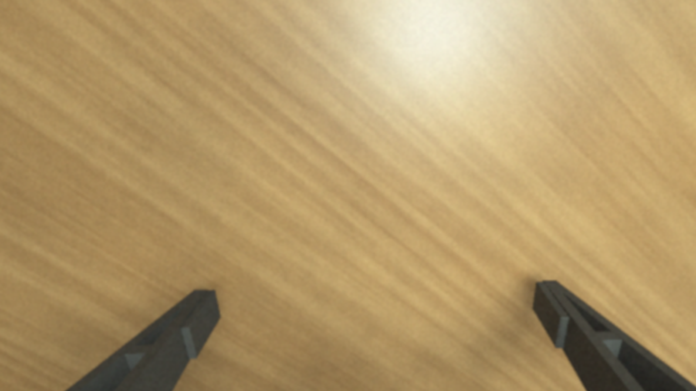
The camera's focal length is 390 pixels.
tool-frame planar end effector move to the spot at pixel (575, 16) (centimeters; use signs: + is right and up) ... 5.3, 8.2
tool-frame planar end effector move to the spot at pixel (659, 233) (centimeters; count right and up as positive) ... 9.2, 1.8
the spot at pixel (659, 233) forward separation from the jaw tips along the gripper's pointing direction (centimeters) ... 0.7
the spot at pixel (575, 16) distance along gripper axis (centimeters) ... 0.8
